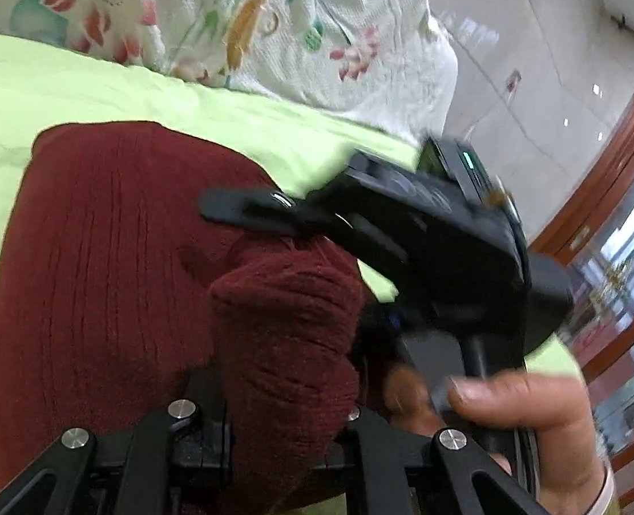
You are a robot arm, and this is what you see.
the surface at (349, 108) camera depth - 0.632 meters
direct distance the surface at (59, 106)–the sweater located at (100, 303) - 0.258 meters
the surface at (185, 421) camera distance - 0.070 meters
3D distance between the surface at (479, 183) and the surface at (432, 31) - 0.715 meters
